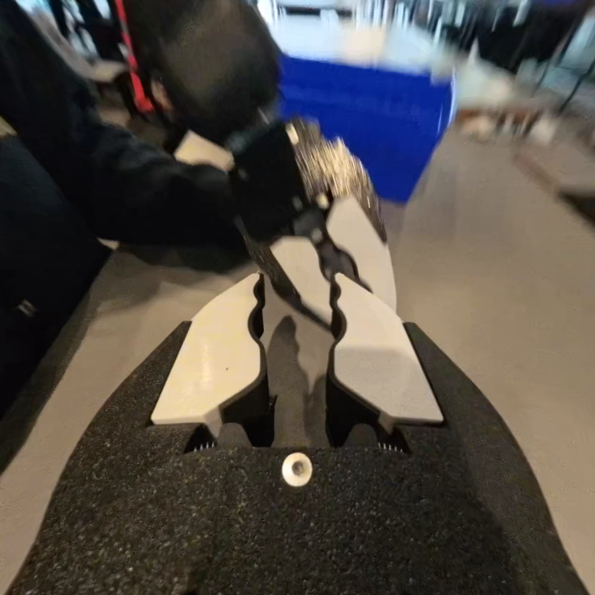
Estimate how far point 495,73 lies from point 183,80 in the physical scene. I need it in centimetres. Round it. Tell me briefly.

Close to 103 cm.

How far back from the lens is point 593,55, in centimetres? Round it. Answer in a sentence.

I'd say 332 cm.

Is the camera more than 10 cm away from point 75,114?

Yes.

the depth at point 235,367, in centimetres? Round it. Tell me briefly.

About 7 cm from the camera.

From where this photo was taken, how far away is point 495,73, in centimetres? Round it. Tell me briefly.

71 cm from the camera.

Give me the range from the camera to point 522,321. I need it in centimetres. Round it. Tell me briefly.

Estimated at 23 cm.

